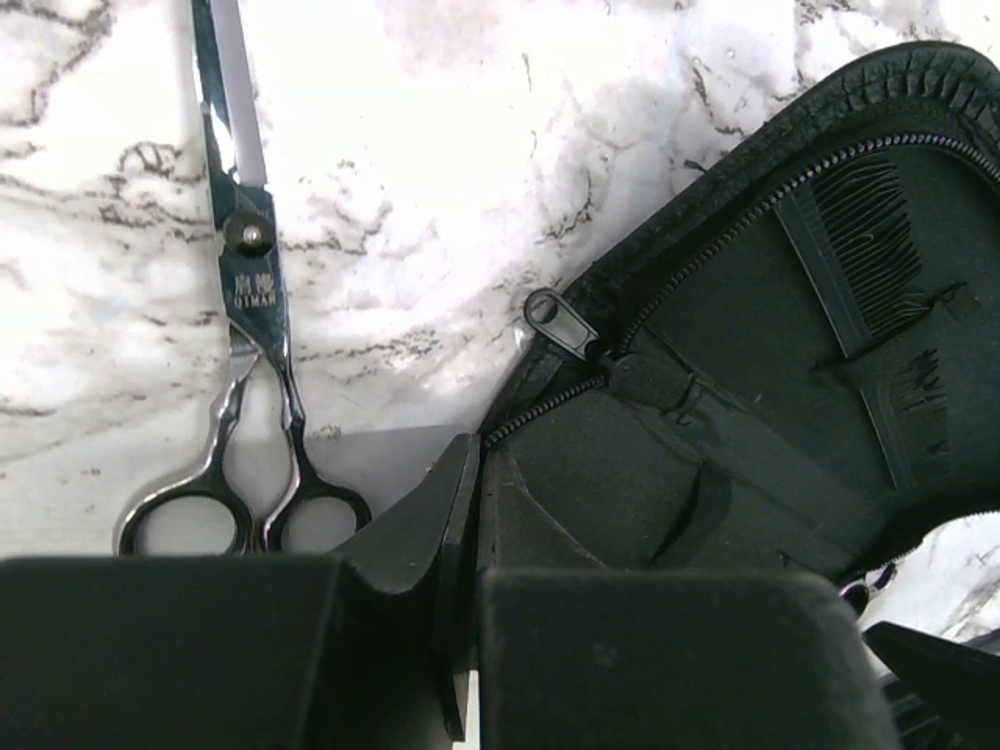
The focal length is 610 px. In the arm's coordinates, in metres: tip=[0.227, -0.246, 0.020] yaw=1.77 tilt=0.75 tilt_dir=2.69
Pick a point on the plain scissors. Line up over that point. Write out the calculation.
Plain scissors: at (252, 277)
Going straight down, the gripper lands at: (465, 449)
Gap right in the image ≈ -0.046 m
Gap up in the image ≈ 0.047 m
Image right, in the arm's axes = (cos(yaw), sin(yaw)) = (cos(1.77), sin(1.77)) = (-0.198, 0.980)
Image up, in the arm's axes = (-sin(yaw), cos(yaw)) = (-0.980, -0.198)
Move = gap right × image right + gap up × image up = -0.046 × (-0.198, 0.980) + 0.047 × (-0.980, -0.198) = (-0.037, -0.054) m
New position = tip + move = (0.227, -0.246) + (-0.037, -0.054) = (0.190, -0.300) m
Length of the move = √((-0.037)² + (-0.054)²) = 0.065 m
Already lined up (within 0.02 m)? 0.065 ≥ 0.02, so no
